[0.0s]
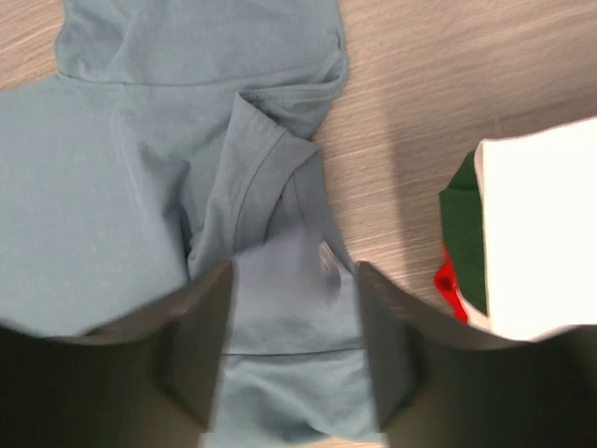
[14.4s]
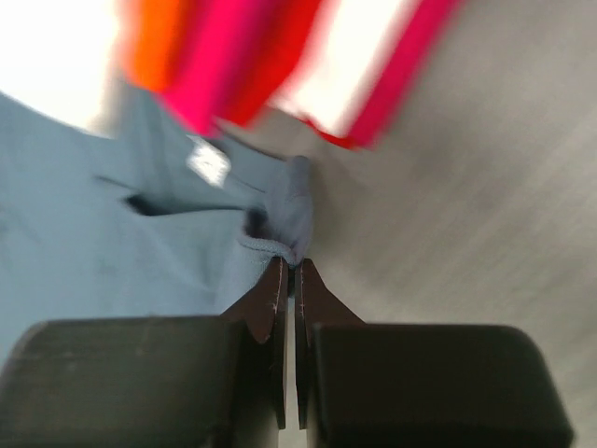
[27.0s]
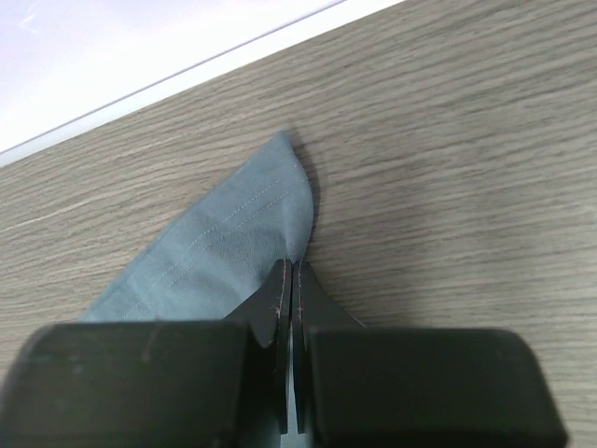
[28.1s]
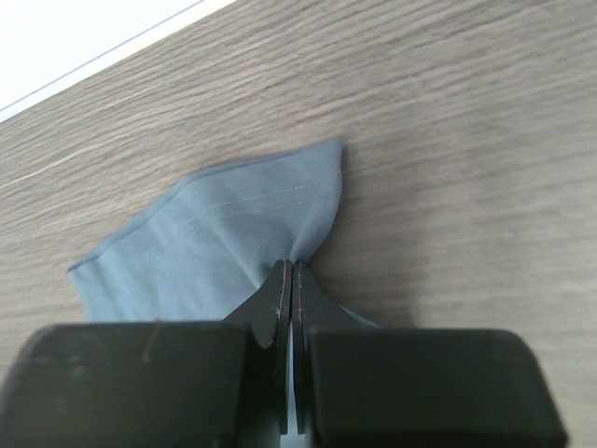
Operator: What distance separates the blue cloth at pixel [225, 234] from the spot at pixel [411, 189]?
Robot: I'd say 85 millimeters.
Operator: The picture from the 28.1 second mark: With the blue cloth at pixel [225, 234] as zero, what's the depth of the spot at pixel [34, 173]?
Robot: Looks like 66 millimeters.
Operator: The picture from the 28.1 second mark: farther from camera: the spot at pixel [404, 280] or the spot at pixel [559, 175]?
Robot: The farther one is the spot at pixel [404, 280].
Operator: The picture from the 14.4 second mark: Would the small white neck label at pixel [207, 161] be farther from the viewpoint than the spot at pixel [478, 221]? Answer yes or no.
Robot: Yes
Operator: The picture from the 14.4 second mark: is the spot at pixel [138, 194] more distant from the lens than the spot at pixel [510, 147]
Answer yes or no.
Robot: Yes
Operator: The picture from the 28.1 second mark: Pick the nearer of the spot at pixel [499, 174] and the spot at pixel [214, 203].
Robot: The spot at pixel [499, 174] is the nearer one.
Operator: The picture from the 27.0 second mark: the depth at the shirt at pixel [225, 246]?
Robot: Roughly 167 millimeters.
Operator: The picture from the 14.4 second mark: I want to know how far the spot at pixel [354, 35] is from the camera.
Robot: Somewhere near 127 millimeters.
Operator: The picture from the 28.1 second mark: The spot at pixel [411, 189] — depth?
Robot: Close to 140 millimeters.
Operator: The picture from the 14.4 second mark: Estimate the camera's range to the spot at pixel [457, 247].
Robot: I'd estimate 181 millimeters.
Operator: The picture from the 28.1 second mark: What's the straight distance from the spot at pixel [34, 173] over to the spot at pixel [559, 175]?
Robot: approx 285 millimeters
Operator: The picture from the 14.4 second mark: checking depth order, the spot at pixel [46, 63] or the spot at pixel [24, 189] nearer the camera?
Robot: The spot at pixel [46, 63] is nearer.
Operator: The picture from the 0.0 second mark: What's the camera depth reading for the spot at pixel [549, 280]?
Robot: I'd say 134 millimeters.
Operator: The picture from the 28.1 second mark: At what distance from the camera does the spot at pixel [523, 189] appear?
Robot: 125 millimeters, roughly.
